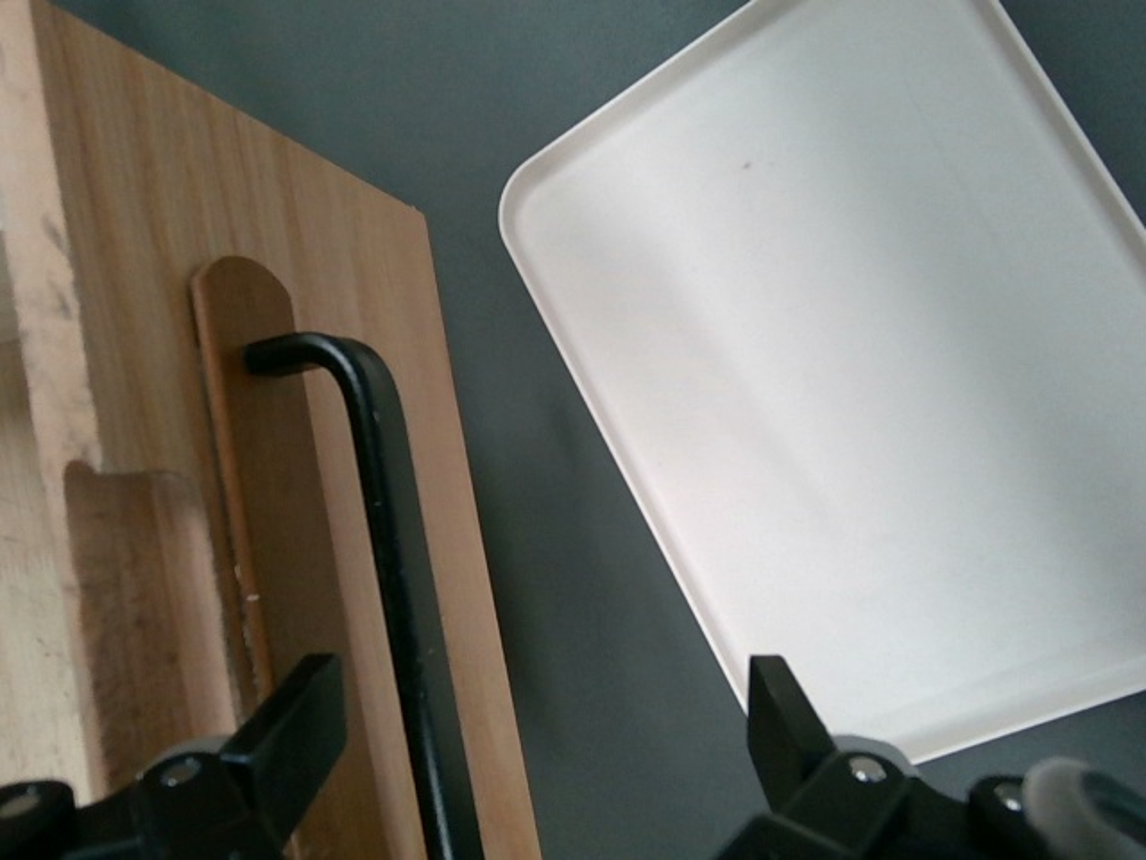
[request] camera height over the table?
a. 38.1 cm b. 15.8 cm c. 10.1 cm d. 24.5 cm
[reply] a
